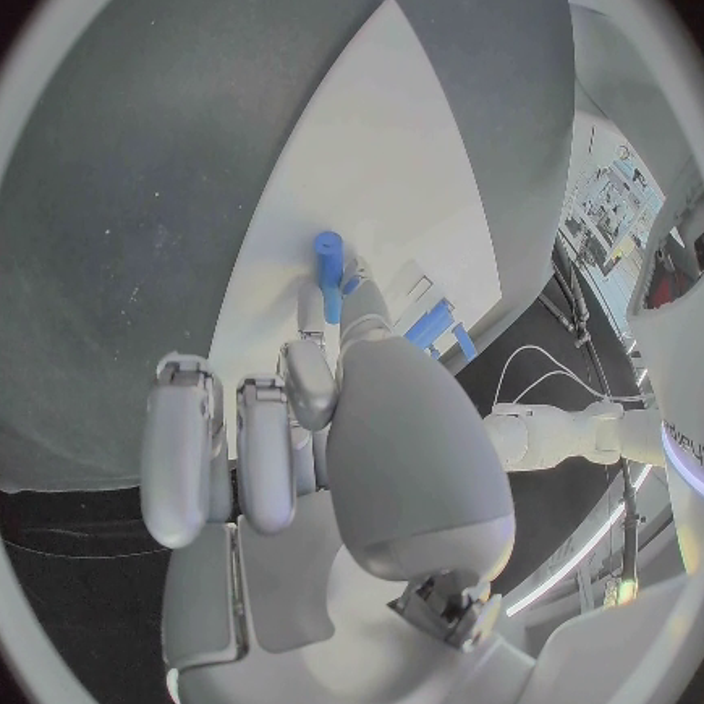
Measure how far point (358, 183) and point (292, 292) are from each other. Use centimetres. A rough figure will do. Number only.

6

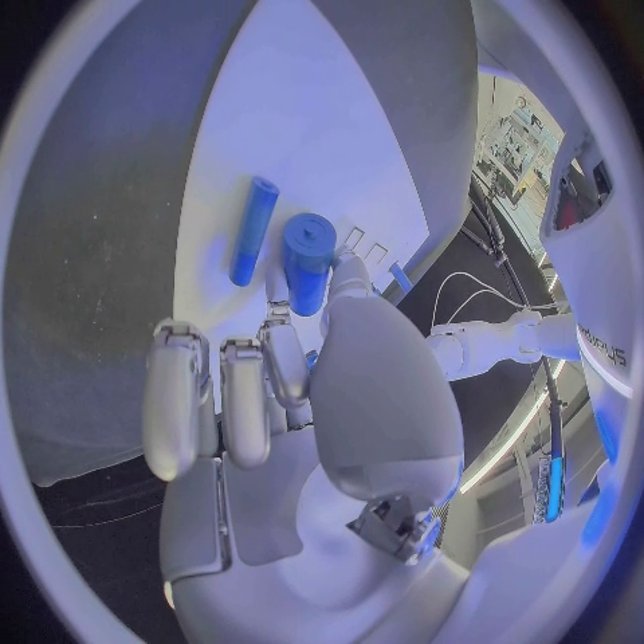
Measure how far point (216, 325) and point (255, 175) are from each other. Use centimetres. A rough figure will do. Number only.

10

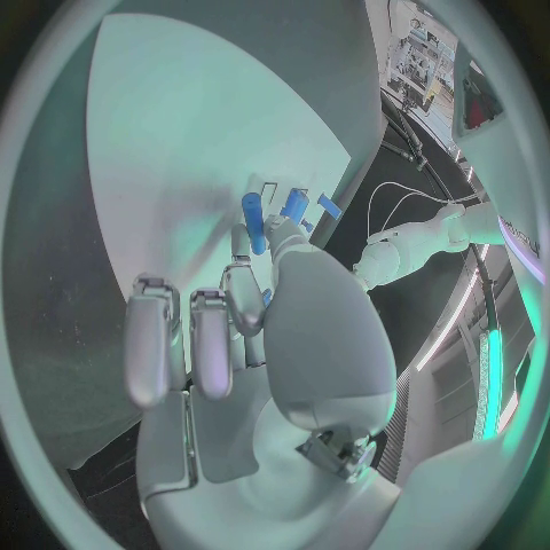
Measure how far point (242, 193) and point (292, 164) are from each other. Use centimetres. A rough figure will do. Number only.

7

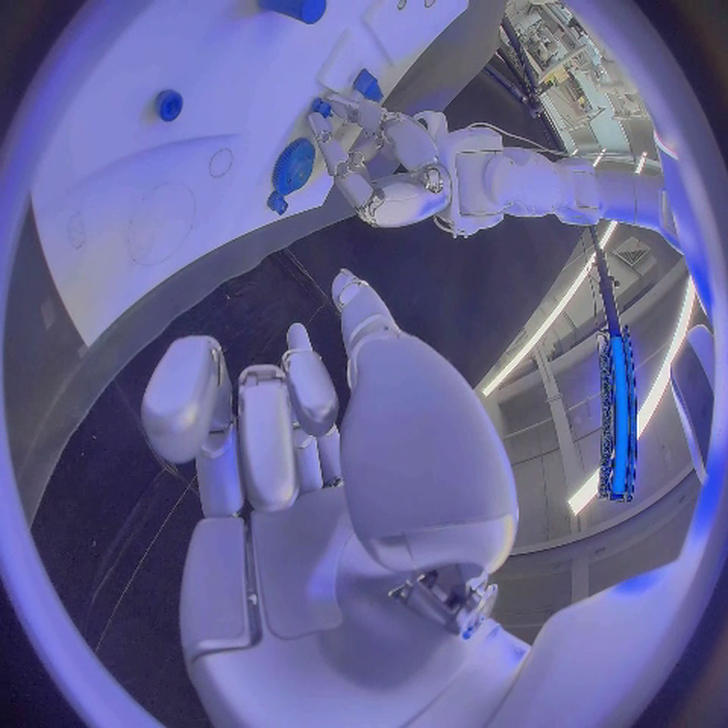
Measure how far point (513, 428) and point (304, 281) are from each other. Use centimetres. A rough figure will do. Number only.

276

